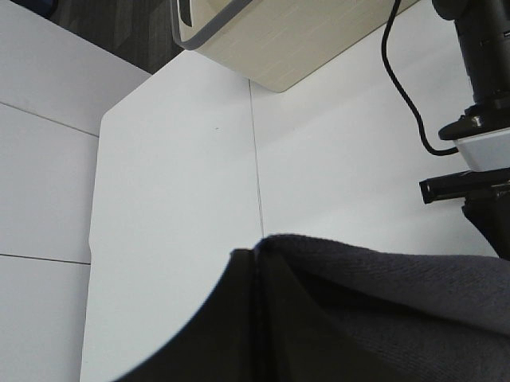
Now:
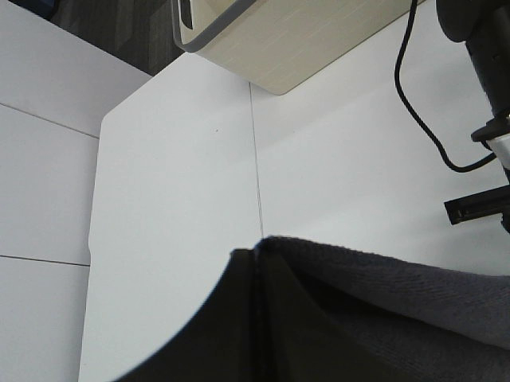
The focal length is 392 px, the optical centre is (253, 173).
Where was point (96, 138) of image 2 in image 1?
[96, 136]
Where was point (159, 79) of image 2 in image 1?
[159, 77]
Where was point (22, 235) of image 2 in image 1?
[23, 234]
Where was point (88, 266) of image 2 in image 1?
[88, 264]
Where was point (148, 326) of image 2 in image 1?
[149, 324]
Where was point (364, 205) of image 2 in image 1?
[363, 202]
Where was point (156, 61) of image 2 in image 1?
[156, 59]
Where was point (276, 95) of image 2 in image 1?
[276, 93]
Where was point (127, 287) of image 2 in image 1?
[128, 285]
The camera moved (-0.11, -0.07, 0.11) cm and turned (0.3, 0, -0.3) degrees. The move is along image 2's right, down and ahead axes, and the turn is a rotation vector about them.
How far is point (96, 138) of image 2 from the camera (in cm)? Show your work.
In image 1: (96, 136)
Lens distortion: small
With the camera's turn undone = (96, 136) rotated by (-0.3, 0, 0.3) degrees = (96, 137)
Parallax in y = 137 - 138 = -1 px, too small to triangulate
Depth by eye ≈ 128.2 cm
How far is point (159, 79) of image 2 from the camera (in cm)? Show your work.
In image 1: (159, 77)
Lens distortion: small
With the camera's turn undone = (159, 77) rotated by (-0.3, 0, 0.3) degrees = (160, 79)
Parallax in x = 160 - 159 = 1 px, too small to triangulate
Depth by eye ≈ 104.7 cm
